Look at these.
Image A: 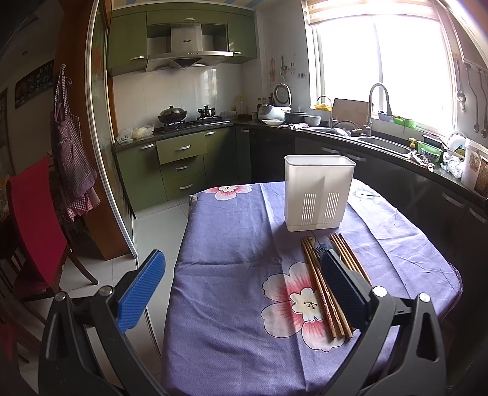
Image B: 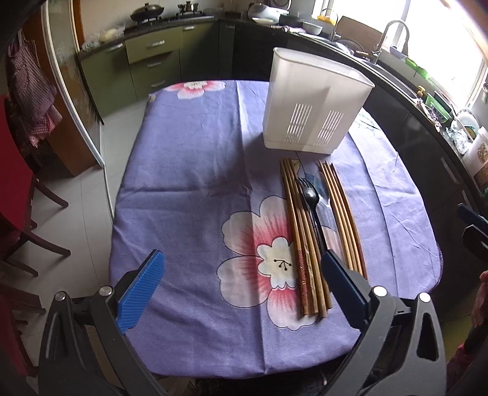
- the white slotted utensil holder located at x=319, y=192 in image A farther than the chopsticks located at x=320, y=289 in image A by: 8.8 cm.
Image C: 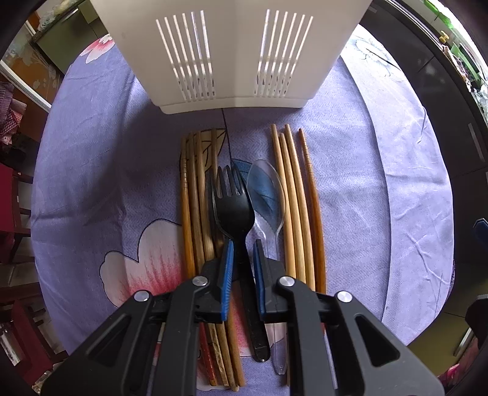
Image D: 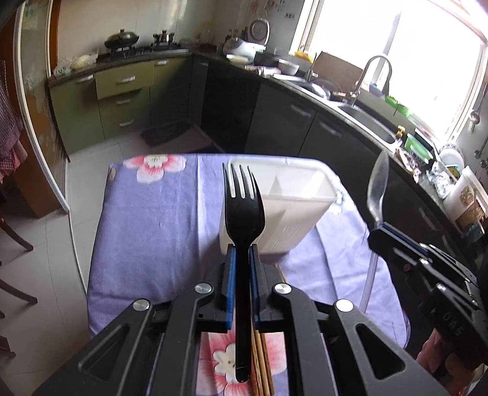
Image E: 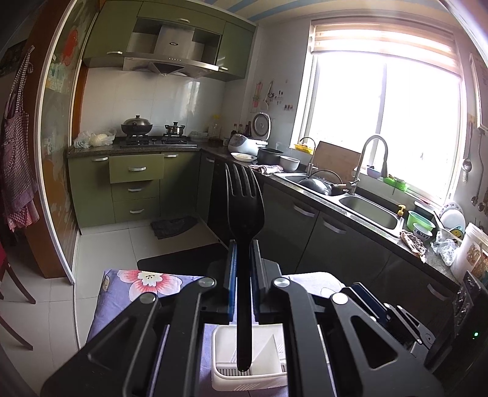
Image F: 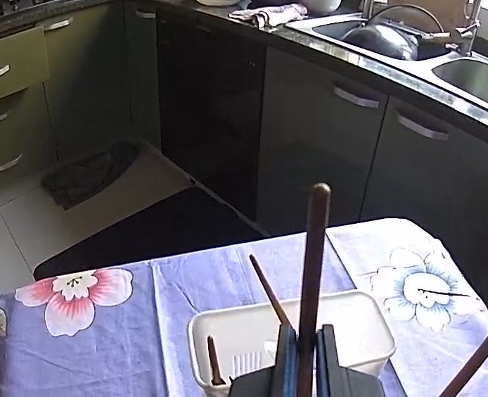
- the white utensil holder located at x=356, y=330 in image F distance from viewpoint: 30.5 cm.
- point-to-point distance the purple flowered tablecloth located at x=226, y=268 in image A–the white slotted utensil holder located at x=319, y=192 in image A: 22.9 cm.
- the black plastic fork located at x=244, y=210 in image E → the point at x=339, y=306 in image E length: 8.4 cm.
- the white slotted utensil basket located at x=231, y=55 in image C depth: 8.4 cm.
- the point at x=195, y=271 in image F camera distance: 54.3 cm.
